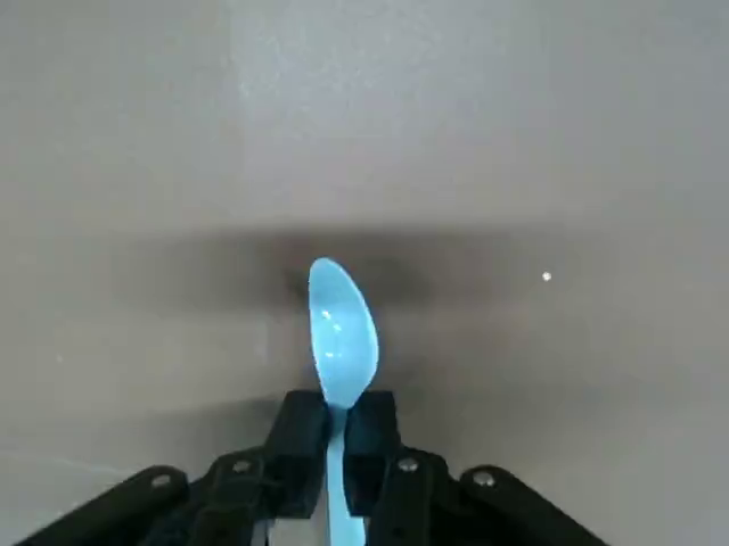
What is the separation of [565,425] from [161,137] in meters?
0.187

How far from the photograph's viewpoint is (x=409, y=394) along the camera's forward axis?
17.3 cm

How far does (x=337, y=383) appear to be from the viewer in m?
0.143

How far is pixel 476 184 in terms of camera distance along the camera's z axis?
0.153 meters

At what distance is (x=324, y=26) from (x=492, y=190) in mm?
77

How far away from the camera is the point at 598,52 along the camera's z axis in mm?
142

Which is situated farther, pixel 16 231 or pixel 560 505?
pixel 560 505

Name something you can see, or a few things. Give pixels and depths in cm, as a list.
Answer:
- blue spoon [340, 334]: 14.7 cm

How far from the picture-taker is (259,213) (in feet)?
0.503

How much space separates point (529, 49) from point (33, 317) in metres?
0.198

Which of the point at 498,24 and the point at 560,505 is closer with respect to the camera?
the point at 498,24

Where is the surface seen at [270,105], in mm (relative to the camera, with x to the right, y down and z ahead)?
(-32, -57, 144)

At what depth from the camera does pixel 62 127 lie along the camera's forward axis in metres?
0.145

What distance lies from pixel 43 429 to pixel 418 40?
0.663 feet

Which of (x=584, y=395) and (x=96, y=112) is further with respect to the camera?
(x=584, y=395)

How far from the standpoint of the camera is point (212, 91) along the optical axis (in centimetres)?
14.3

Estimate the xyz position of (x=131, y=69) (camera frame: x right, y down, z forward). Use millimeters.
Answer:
(-76, -67, 141)

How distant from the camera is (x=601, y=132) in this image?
0.149 metres
